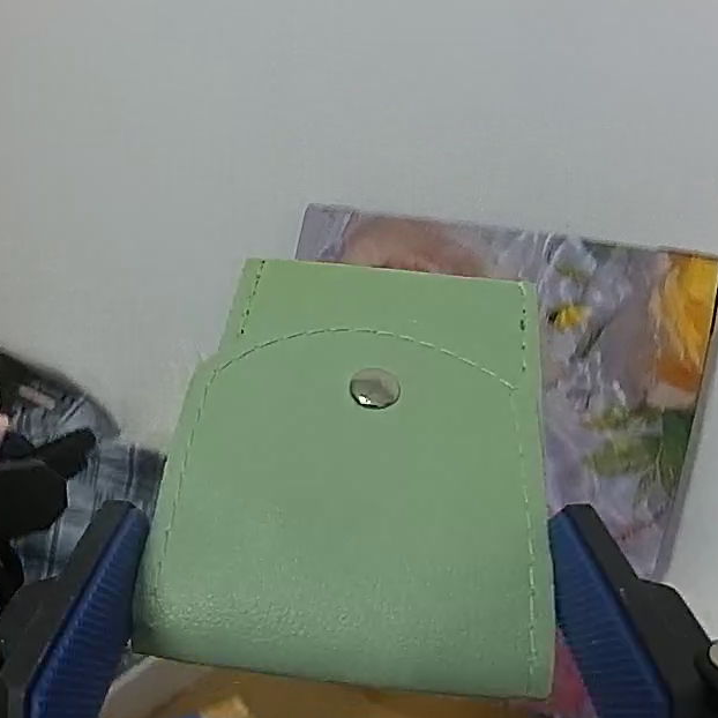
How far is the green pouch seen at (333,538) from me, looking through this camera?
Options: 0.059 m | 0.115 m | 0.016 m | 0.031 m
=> 0.115 m
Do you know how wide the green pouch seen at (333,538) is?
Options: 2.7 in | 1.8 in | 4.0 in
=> 2.7 in
